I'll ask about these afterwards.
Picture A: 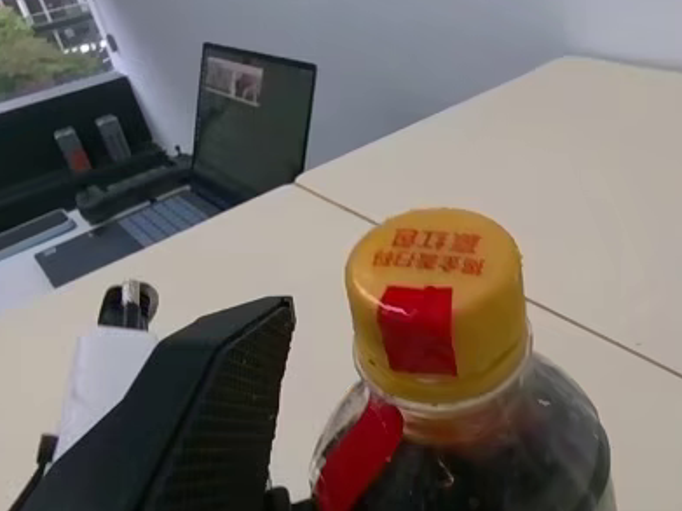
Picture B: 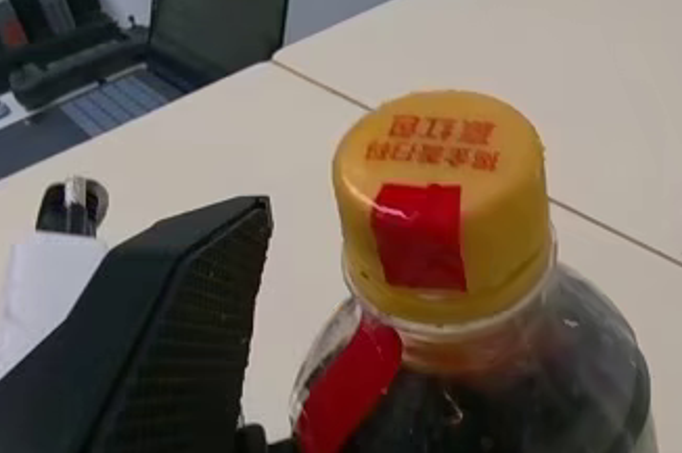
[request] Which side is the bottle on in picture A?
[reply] Right.
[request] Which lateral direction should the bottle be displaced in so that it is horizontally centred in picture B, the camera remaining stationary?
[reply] Left.
